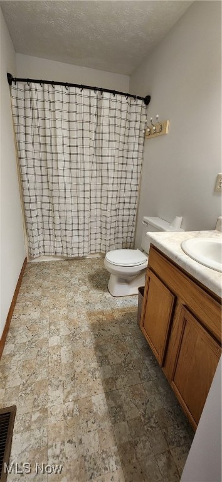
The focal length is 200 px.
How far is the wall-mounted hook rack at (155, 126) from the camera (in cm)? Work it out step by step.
Edges: (145, 126), (169, 126)
Physical size ≈ 23.8 cm
Size in pixels = 169 - 145 = 24 px
Depth = focal length * physical size / size in pixels = 200 * 23.8 / 24 = 198.3 cm
